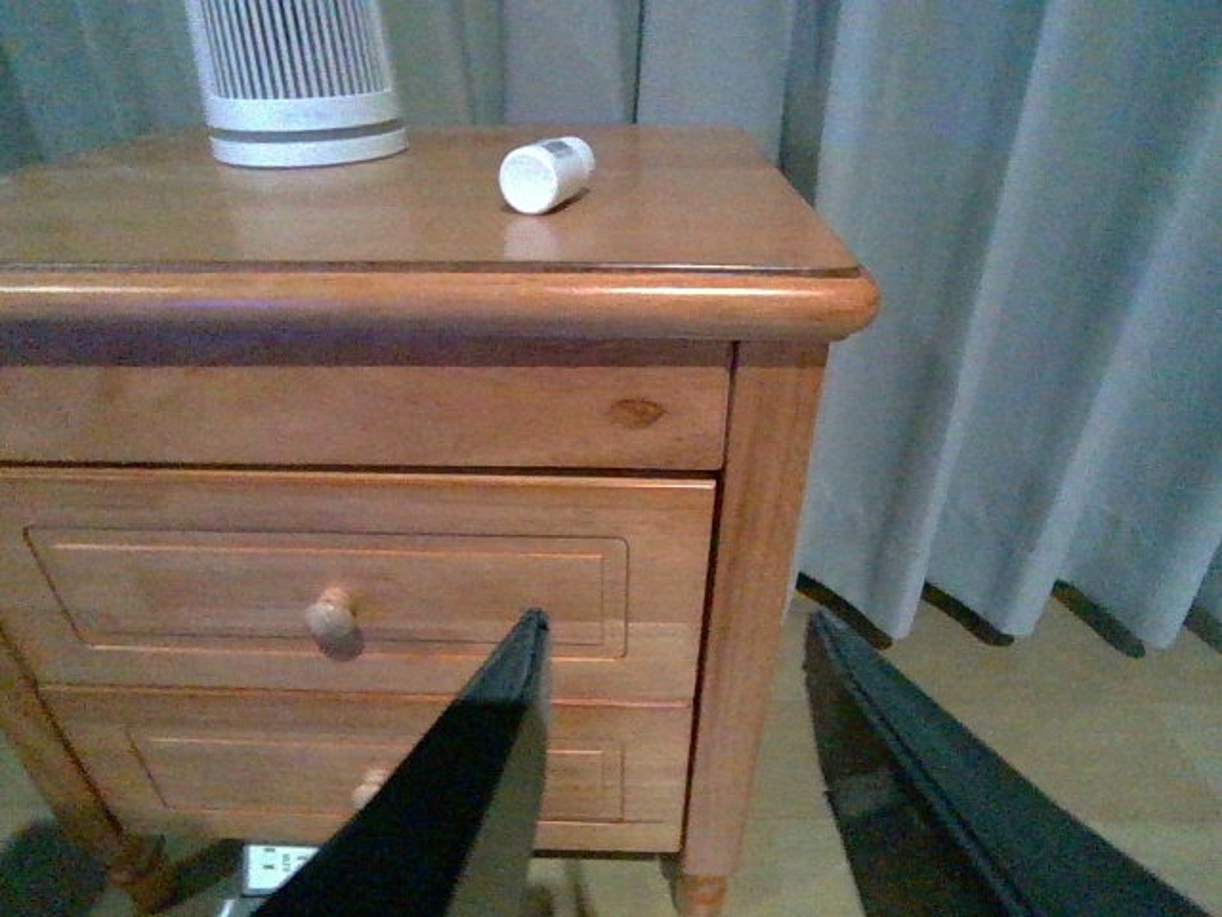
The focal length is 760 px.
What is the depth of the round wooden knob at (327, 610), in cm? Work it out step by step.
Physical size ≈ 2.5 cm
Edges: (323, 592), (335, 638)
Size in the image = √((335 - 323)² + (638 - 592)²) = 48 px
Depth = focal length · physical size / size in the image = 760 · 2.5 / 48 = 39.6 cm
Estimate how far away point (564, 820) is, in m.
0.49
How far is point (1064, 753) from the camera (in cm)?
70.4
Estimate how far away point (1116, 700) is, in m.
0.76
